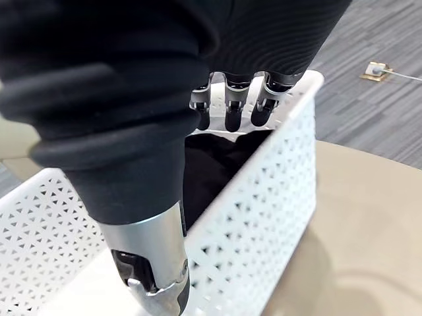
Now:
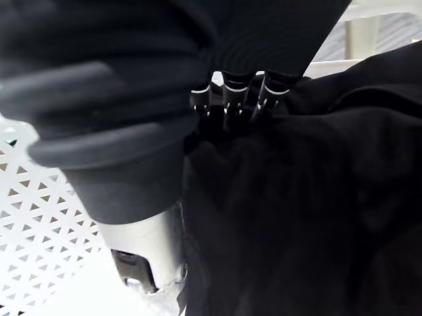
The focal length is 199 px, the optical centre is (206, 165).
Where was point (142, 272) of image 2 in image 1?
on the gripper
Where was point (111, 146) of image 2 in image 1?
on the gripper
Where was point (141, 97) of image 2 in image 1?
on the gripper
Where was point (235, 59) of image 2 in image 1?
on the gripper
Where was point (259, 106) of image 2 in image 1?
on the gripper
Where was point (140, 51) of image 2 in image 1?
on the gripper
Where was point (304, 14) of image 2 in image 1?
on the gripper
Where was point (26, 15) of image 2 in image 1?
on the gripper
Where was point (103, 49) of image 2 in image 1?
on the gripper
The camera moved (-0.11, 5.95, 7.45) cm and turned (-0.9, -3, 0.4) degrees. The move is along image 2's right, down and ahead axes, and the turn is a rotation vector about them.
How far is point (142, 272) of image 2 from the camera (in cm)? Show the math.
Same point in image 1: it moves with the camera, so can't triangulate
Depth ≈ 7.7 cm
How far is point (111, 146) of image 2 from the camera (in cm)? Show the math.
Same point in image 1: it moves with the camera, so can't triangulate
Depth ≈ 4.7 cm
